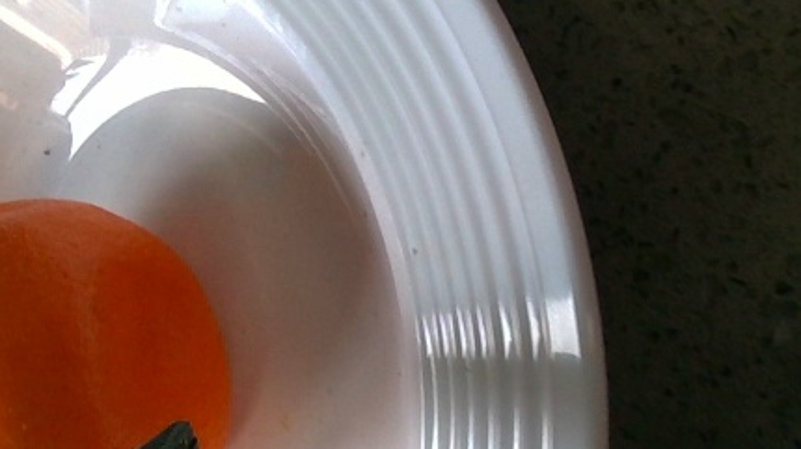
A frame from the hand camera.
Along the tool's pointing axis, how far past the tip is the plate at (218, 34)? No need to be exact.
6 cm.
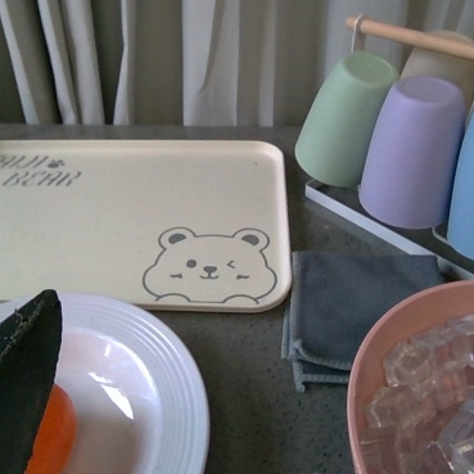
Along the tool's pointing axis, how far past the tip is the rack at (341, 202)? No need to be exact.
37 cm.
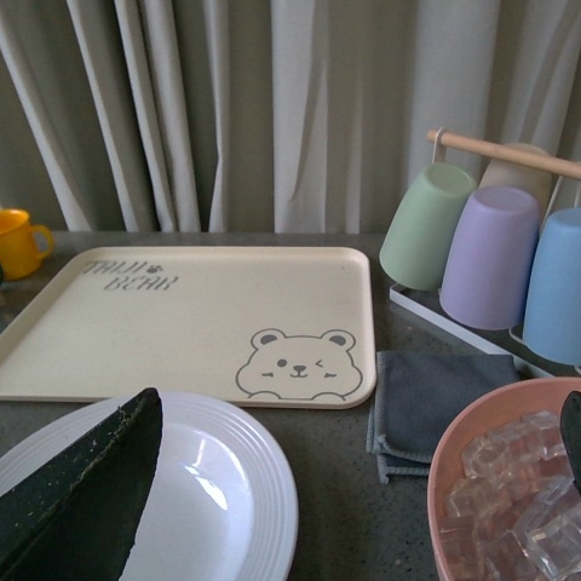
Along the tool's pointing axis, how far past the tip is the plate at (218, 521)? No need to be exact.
13 cm.
